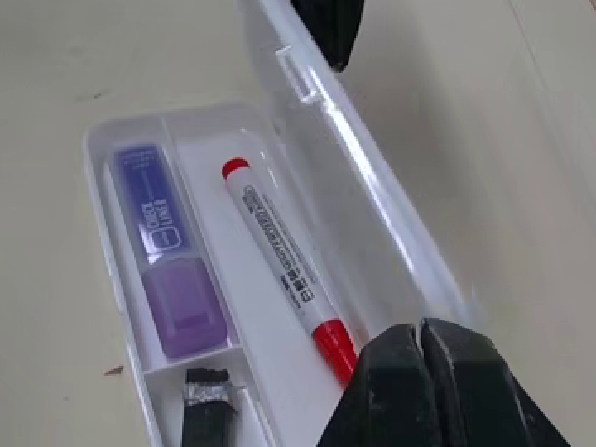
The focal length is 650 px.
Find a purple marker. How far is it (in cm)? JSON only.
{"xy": [179, 292], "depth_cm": 26.3}
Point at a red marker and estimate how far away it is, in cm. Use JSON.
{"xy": [275, 242], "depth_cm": 29.1}
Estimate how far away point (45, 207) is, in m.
0.295
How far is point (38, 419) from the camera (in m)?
0.239
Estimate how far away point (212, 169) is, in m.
0.321
